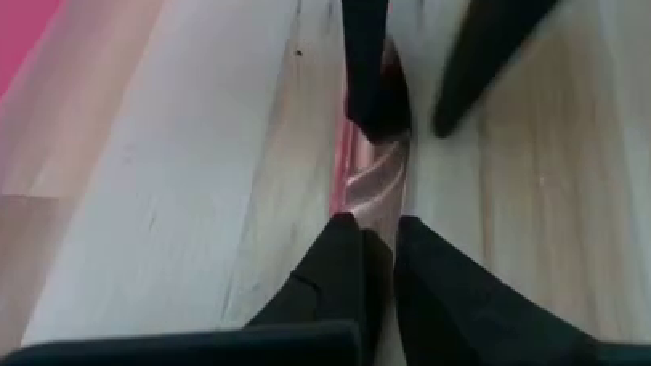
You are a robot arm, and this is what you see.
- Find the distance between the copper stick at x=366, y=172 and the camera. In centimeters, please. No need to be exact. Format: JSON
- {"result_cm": 12}
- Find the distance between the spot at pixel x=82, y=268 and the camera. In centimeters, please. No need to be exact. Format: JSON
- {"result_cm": 12}
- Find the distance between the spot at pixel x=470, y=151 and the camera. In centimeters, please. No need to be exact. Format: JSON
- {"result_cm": 11}
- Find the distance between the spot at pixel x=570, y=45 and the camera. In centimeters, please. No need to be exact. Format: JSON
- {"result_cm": 12}
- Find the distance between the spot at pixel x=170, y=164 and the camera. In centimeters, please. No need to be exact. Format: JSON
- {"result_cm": 13}
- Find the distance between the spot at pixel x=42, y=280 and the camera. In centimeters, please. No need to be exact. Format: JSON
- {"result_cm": 12}
